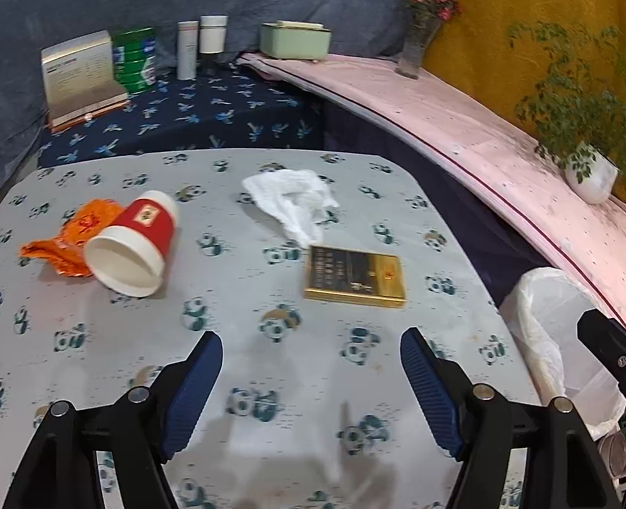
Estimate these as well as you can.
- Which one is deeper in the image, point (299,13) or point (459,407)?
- point (299,13)
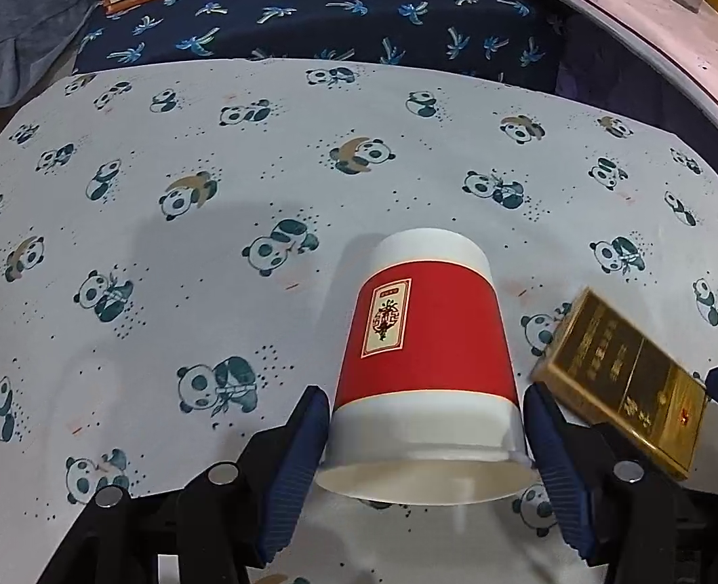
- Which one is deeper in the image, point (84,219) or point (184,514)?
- point (84,219)
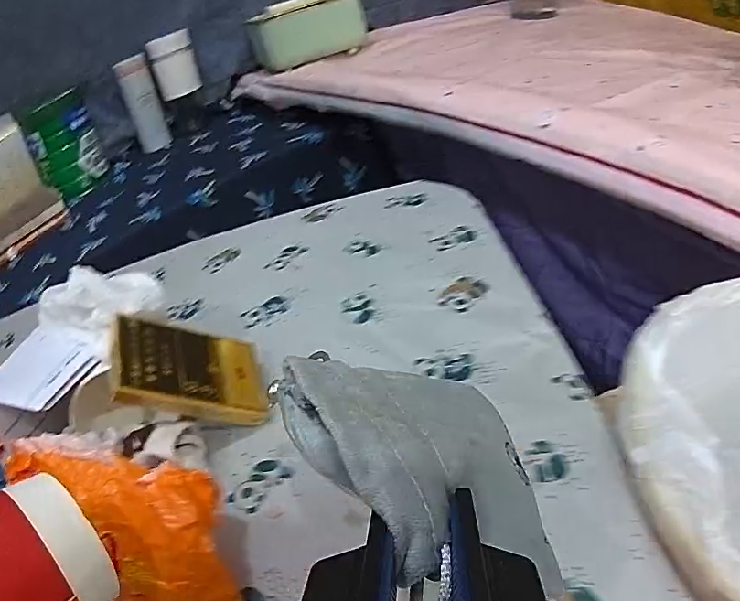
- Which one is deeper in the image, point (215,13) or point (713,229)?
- point (215,13)
